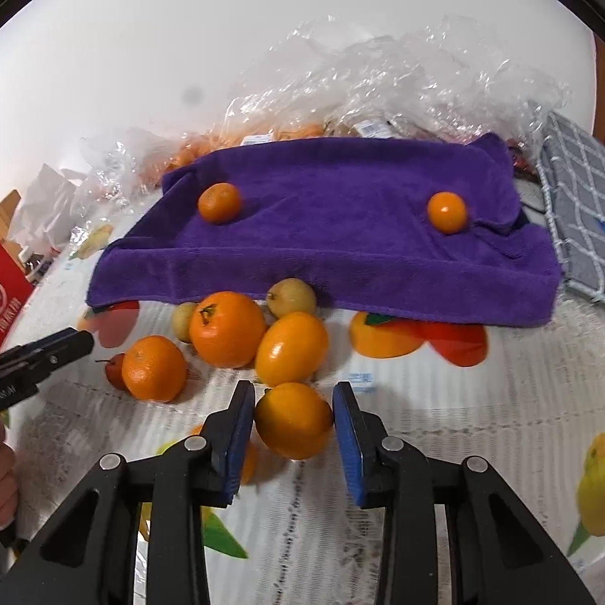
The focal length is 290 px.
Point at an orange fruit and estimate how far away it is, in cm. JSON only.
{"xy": [227, 324], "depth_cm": 14.0}
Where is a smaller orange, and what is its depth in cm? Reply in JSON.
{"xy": [219, 202], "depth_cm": 23.5}
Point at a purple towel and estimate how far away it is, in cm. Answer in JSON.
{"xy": [333, 213], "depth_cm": 23.2}
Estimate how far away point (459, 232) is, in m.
0.185
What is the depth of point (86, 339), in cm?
17.0
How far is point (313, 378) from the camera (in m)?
0.150
